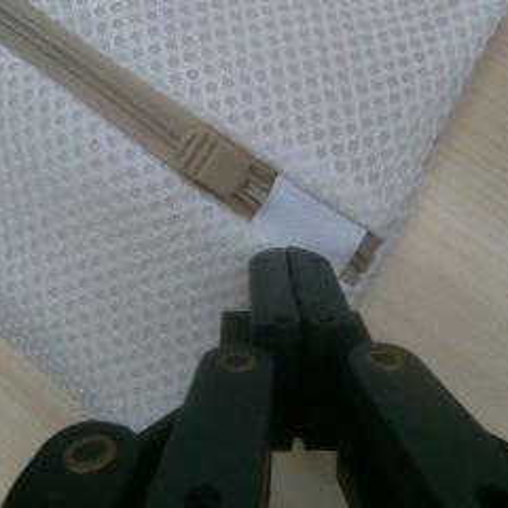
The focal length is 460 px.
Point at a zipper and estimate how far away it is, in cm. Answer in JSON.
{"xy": [178, 138], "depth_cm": 12.4}
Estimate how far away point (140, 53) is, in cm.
13.2
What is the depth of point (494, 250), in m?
0.116
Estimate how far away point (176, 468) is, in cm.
4.9
